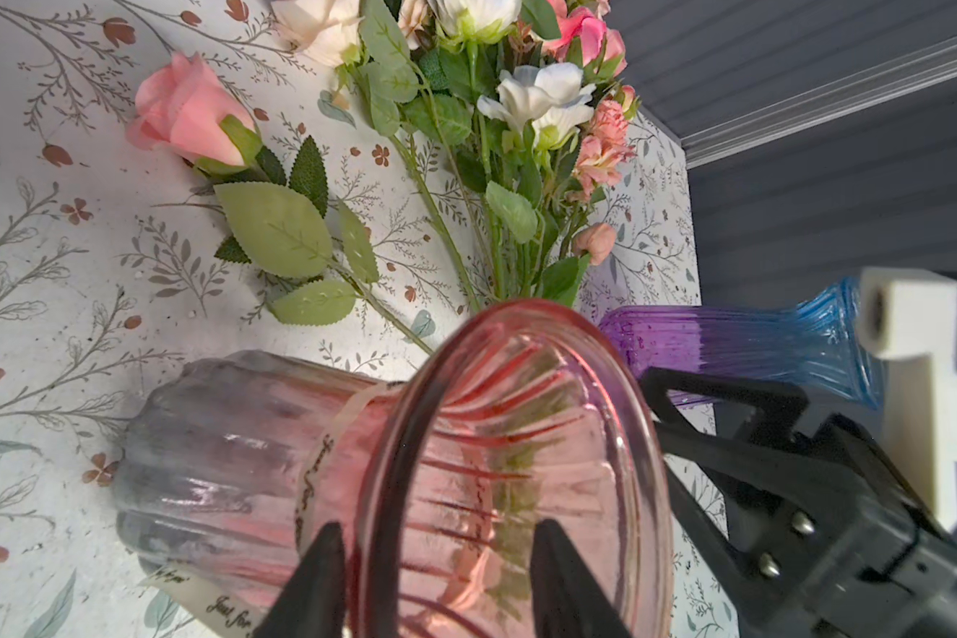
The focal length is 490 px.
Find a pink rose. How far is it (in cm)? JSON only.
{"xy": [185, 102], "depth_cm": 23.1}
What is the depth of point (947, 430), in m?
0.18
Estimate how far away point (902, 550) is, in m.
0.17
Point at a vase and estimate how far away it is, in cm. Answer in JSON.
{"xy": [797, 347], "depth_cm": 39.1}
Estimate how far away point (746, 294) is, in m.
0.77
